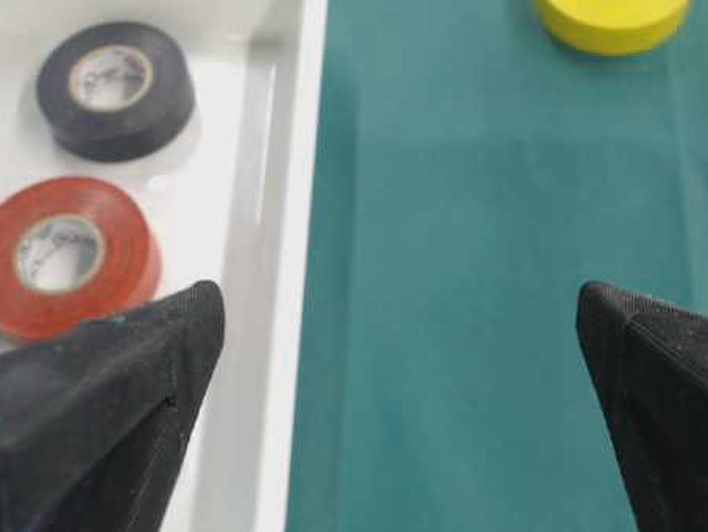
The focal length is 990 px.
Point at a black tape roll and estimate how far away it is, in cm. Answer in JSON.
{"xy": [116, 91], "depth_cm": 46.6}
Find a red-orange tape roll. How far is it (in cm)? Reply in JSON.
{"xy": [64, 255], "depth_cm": 42.5}
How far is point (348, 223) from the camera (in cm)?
43.0
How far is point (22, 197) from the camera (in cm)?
41.7
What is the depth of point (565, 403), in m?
0.389
